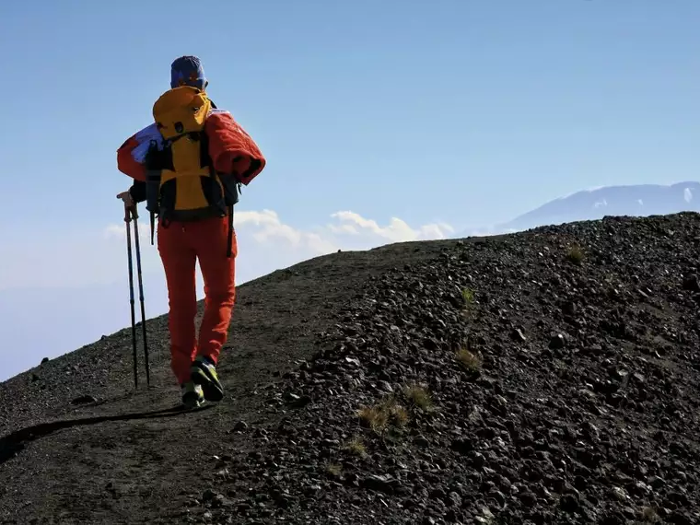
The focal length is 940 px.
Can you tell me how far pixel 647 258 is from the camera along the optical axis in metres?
15.6

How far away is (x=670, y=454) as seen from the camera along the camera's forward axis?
997cm

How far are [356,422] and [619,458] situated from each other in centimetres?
298

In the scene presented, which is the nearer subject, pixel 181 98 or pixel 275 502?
pixel 275 502

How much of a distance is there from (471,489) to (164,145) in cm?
424

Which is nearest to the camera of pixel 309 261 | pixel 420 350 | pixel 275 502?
pixel 275 502

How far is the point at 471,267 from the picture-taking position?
42.4 feet

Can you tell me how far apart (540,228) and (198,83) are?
27.5 ft

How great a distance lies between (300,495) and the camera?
22.7 feet

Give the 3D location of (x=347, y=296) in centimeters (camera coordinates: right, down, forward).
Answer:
(-3, 42, 1170)

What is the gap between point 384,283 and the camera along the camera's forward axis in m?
11.9

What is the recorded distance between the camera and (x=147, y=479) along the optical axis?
23.8 ft

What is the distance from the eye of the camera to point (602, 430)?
32.4ft

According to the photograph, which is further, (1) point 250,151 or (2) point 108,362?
(2) point 108,362

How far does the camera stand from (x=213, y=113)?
8.85m

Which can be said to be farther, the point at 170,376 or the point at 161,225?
the point at 170,376

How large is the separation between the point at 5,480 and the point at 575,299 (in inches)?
321

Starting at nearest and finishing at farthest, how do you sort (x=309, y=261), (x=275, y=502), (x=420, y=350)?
(x=275, y=502) < (x=420, y=350) < (x=309, y=261)

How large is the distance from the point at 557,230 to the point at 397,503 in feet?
31.6

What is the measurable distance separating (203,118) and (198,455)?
124 inches

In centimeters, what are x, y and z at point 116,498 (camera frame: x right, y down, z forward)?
(-174, 176, 699)

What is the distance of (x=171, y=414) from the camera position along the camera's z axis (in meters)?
8.74

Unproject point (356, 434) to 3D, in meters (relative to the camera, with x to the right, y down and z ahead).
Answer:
(0.06, 1.45, 7.90)
